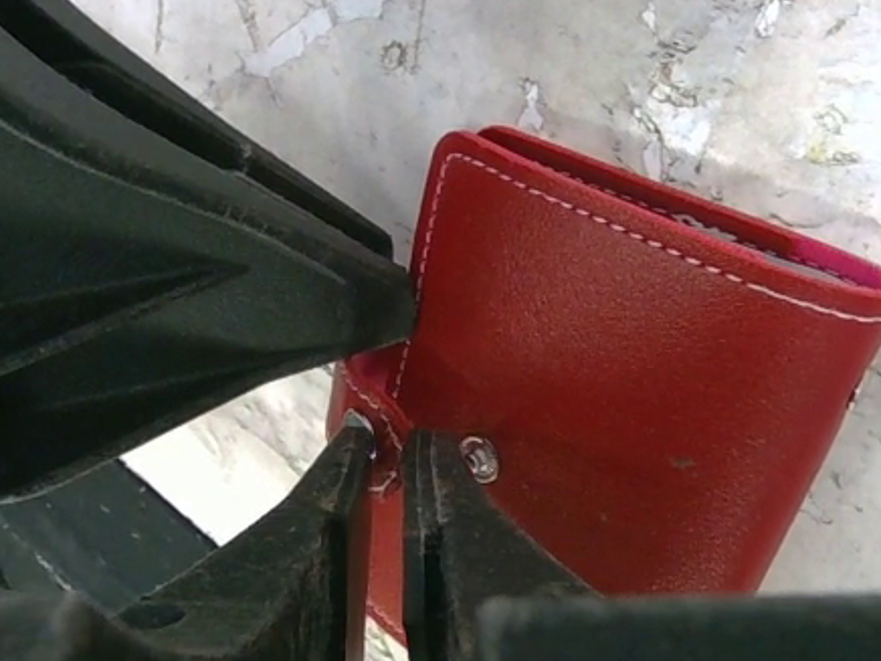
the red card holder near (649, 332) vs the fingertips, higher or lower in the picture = higher
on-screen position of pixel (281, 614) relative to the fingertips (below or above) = below
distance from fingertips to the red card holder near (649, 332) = 1.9 inches
